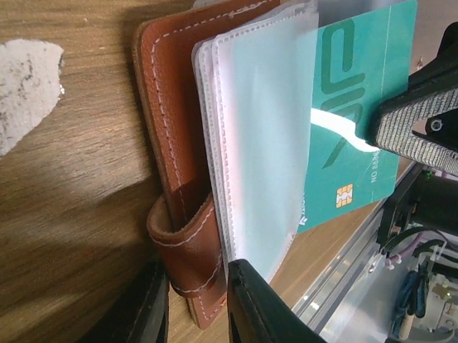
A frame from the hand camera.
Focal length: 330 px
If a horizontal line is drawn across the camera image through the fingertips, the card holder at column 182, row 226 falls above it.
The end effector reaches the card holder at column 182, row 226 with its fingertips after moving 4 mm to the left, 19 mm up and 1 mm forward.
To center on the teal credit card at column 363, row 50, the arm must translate right.
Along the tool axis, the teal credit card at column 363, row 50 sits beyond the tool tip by 49 mm.
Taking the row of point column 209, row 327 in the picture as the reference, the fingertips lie above it.
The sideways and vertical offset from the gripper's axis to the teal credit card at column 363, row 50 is 59 mm to the right and 59 mm up.
